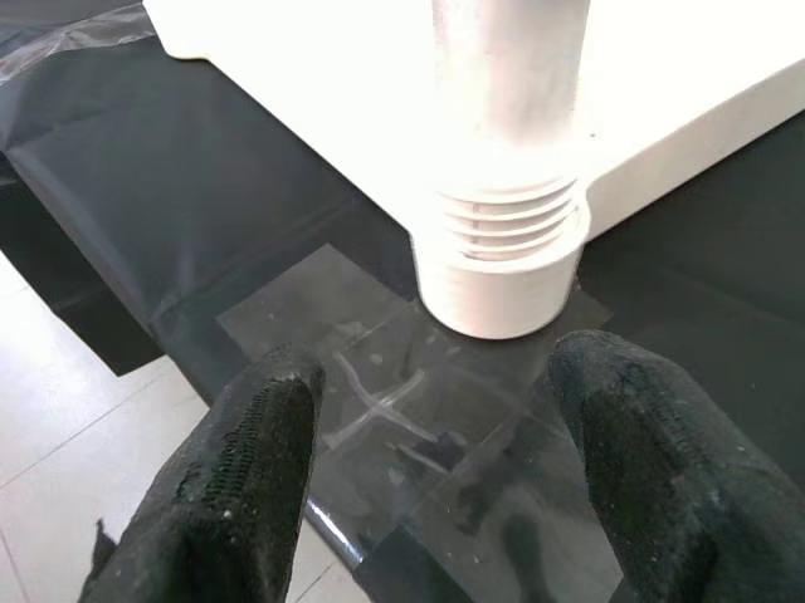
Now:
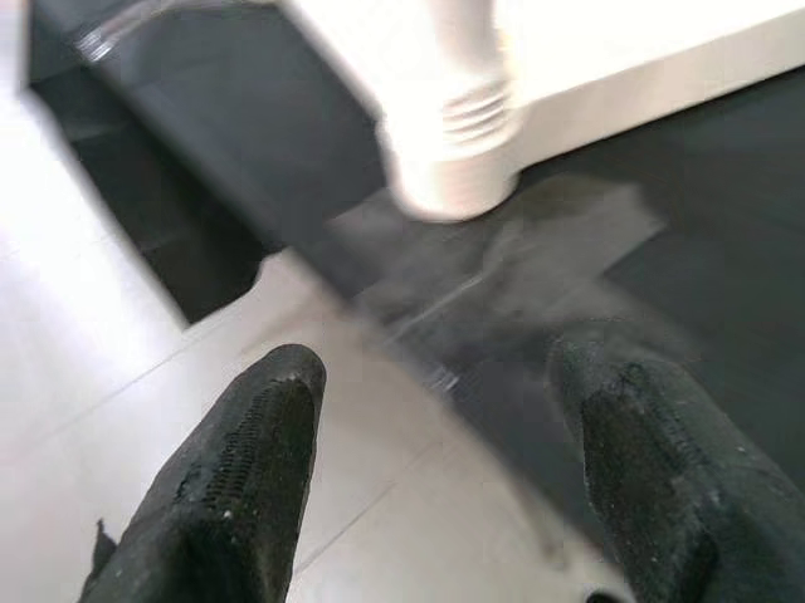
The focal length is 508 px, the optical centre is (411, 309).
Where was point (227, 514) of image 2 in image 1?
on the gripper
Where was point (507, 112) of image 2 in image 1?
moved
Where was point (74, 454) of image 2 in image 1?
out of view
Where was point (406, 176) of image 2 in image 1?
moved
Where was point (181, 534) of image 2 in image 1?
on the gripper
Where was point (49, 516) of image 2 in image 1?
out of view
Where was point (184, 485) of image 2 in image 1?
on the gripper
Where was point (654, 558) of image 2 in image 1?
on the gripper
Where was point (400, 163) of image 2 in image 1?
moved
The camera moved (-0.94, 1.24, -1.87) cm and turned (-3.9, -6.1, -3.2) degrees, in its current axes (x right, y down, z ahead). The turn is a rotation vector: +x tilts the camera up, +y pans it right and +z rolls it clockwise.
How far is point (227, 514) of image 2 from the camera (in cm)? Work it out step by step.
Same point in image 1: it moves with the camera, so can't triangulate
Estimated depth ≈ 5.9 cm
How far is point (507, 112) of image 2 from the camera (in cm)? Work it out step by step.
Same point in image 1: it moved, so can't triangulate
Estimated depth ≈ 20.4 cm
